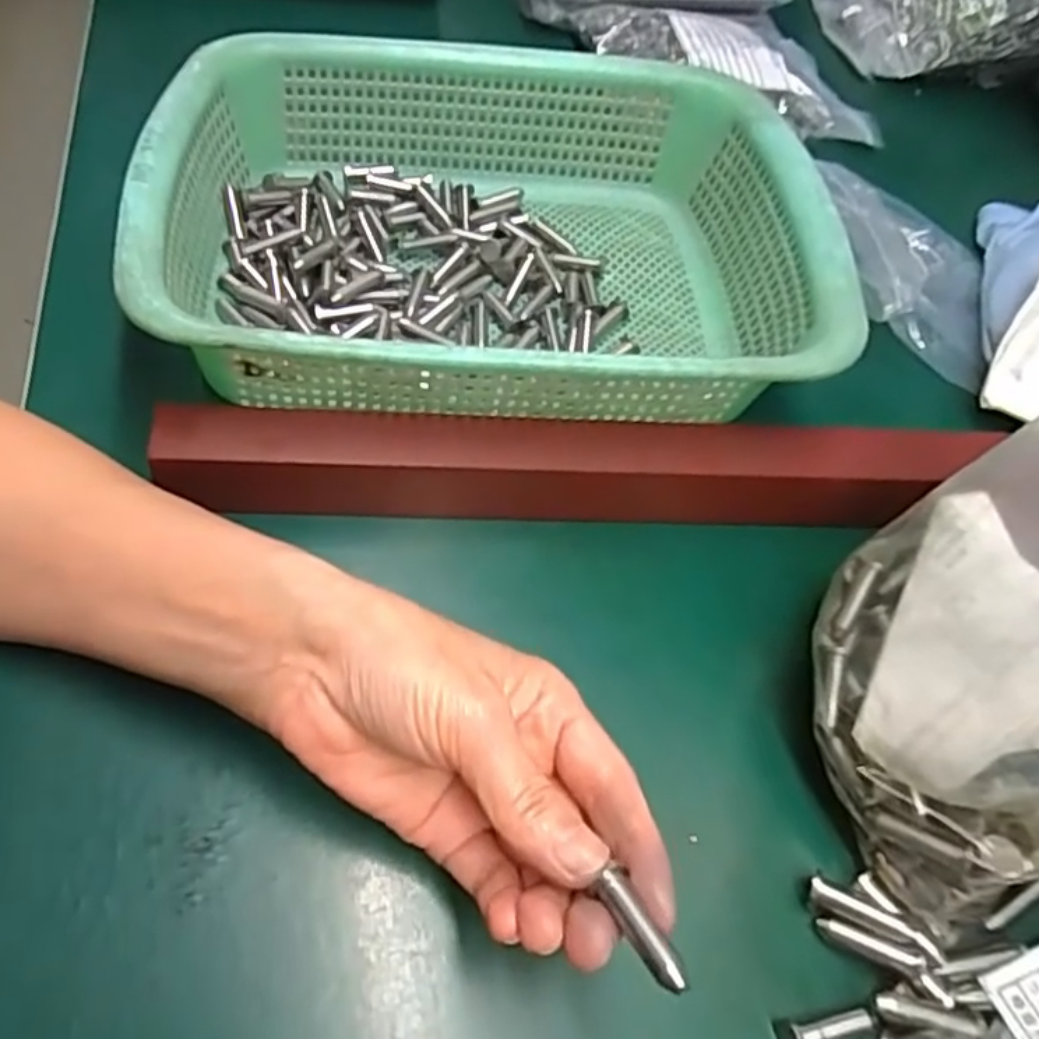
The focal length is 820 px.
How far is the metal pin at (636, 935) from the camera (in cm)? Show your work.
Edges: (600, 872), (685, 992)
Real size ≈ 3.5 cm
Size in pixels = √((685 − 600)² + (992 − 872)²) = 147 px
Depth = focal length × real size / size in pixels = 820 × 3.5 / 147 = 19.5 cm
